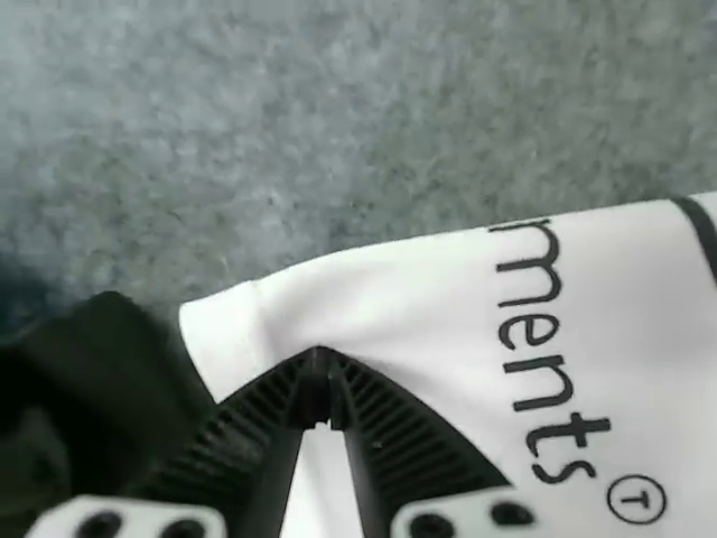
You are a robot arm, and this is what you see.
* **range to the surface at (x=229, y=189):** 11 centimetres.
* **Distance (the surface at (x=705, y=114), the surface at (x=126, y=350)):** 13 centimetres.
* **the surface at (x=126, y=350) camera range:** 11 centimetres.
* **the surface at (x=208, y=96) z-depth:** 10 centimetres.
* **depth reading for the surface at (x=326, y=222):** 11 centimetres.
